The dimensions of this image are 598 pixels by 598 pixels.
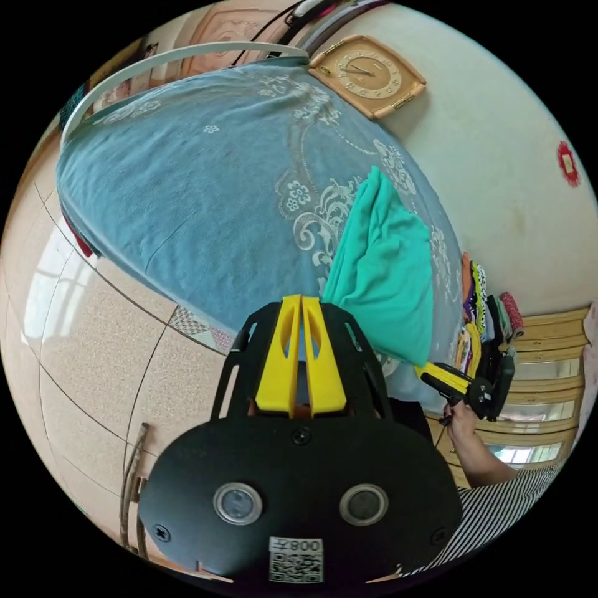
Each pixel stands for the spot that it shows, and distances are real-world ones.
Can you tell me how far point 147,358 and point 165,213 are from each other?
3.743 ft

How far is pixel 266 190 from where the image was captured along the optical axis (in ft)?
1.114

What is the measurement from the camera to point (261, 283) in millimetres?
324

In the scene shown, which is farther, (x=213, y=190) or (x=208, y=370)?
(x=208, y=370)

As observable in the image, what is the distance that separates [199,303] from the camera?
0.290 metres

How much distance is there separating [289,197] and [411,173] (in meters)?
1.177

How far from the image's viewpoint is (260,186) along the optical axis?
333mm

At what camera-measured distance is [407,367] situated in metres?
0.588

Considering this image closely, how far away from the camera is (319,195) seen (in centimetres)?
42.3

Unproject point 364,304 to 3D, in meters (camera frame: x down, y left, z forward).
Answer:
(-0.002, -0.142, 0.384)

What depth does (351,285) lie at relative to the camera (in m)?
0.370

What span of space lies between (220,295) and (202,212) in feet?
0.531

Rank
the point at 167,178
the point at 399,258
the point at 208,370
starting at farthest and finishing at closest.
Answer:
the point at 208,370 > the point at 399,258 > the point at 167,178

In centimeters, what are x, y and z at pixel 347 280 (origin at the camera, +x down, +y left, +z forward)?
(-5.2, -9.8, 36.5)

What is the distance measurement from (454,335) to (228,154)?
5.577ft

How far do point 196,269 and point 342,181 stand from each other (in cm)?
51.5

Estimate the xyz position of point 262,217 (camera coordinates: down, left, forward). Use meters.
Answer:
(-0.180, 0.082, 0.331)

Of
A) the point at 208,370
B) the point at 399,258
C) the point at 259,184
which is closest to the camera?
the point at 259,184

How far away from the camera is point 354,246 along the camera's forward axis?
398 millimetres

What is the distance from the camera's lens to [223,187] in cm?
29.0

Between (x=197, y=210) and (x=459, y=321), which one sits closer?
(x=197, y=210)

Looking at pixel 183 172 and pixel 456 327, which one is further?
pixel 456 327

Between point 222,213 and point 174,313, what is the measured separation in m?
1.020
